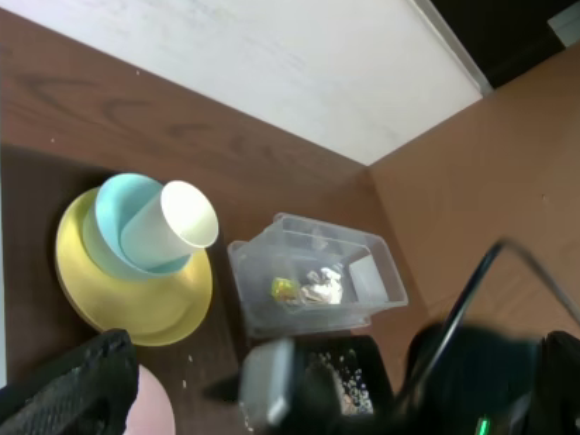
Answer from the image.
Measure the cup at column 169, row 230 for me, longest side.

~3.9 inches

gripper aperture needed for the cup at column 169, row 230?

~2.7 inches

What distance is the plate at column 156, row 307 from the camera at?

~19.4 inches

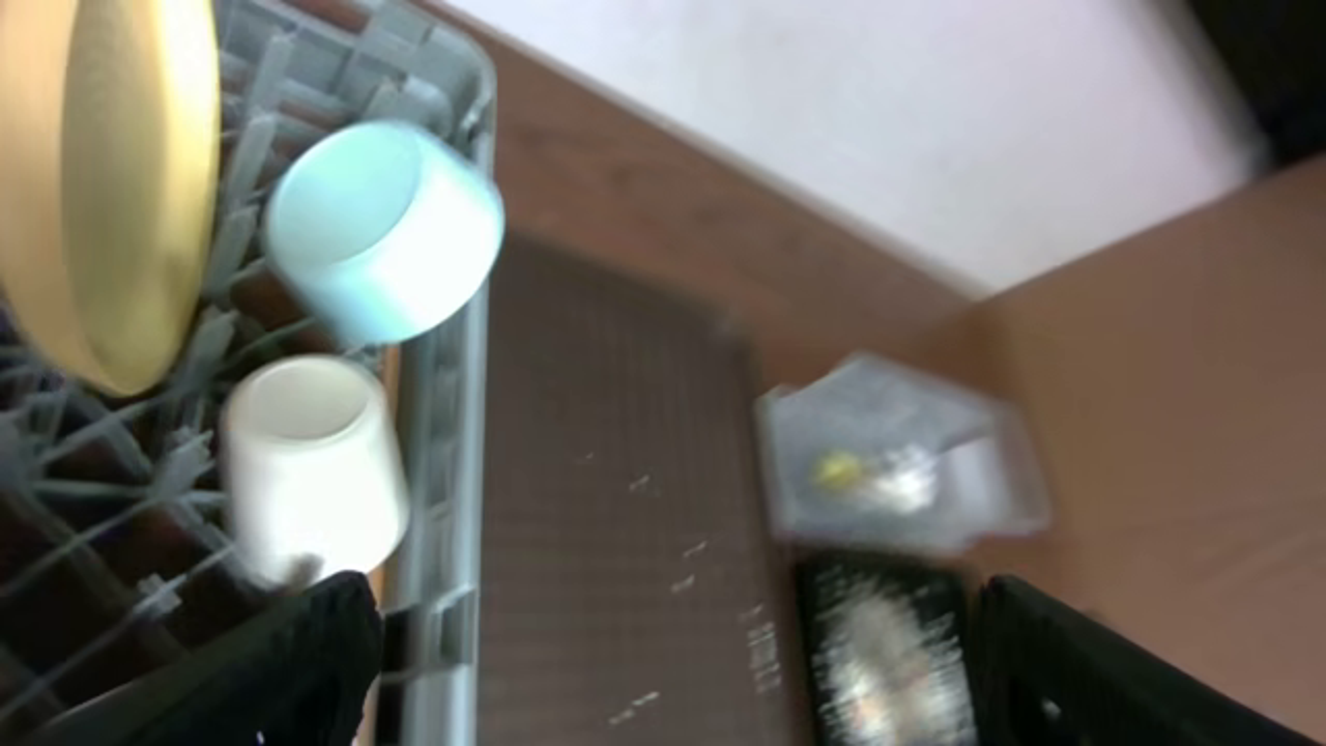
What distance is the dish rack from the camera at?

~11.4 inches

